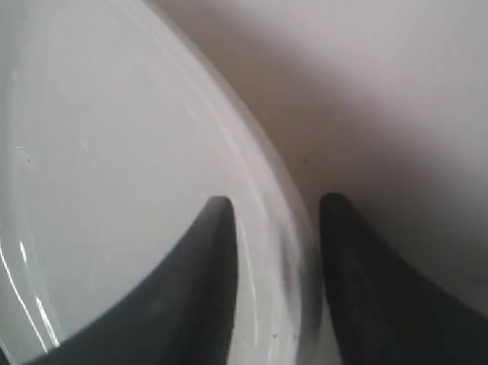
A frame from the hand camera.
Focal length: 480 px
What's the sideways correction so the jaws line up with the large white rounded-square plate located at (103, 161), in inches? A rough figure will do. 3 to the left
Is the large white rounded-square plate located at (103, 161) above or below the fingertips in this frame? above
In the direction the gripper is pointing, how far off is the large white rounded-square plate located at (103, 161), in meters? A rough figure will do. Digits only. 0.08
